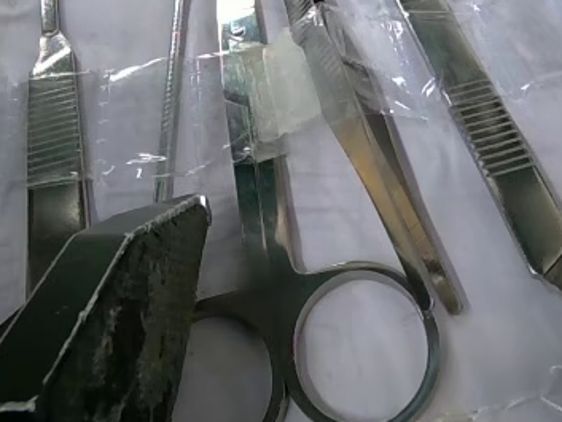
So is the spot at (558, 182) further from the camera than 20 centimetres, would you say? Write 1 for yes and 0 for no. 0
Is it the spot at (18, 102) or the spot at (546, 370) that's farther from the camera? The spot at (18, 102)
What's the depth of the spot at (212, 261) in this frame? Approximately 10.8 centimetres
How far do you reckon the spot at (558, 182) is from the spot at (368, 153)? Approximately 3.4 centimetres
From where this photo was taken, how far away is the spot at (357, 196)? Approximately 10.9 centimetres
How far apart, point to point, are the spot at (314, 304) and the spot at (212, 261)? Approximately 1.9 centimetres
Estimate how far from the lens the spot at (314, 304) is. Approximately 10.1 centimetres
